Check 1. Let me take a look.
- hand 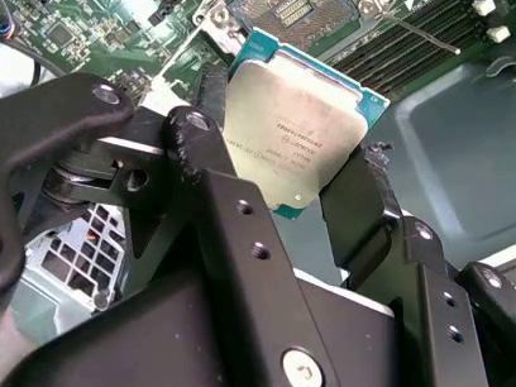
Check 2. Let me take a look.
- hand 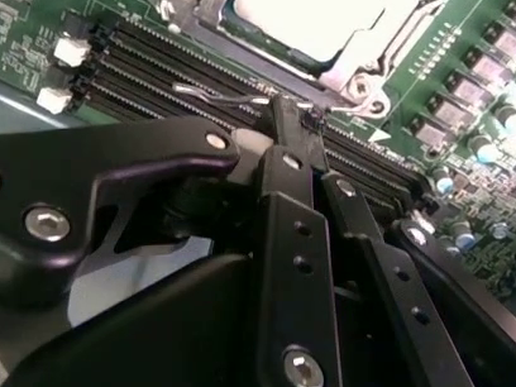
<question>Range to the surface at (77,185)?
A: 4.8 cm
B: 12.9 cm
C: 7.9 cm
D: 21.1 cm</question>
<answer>C</answer>
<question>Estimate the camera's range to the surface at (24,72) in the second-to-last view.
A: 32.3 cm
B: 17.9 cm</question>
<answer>A</answer>
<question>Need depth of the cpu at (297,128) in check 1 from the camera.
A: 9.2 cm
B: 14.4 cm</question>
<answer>B</answer>
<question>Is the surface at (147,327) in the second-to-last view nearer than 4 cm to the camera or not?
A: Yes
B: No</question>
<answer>B</answer>
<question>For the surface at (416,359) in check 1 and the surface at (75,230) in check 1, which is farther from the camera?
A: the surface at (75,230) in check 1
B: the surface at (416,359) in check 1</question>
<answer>A</answer>
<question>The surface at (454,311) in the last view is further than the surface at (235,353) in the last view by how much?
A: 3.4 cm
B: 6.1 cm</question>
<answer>A</answer>
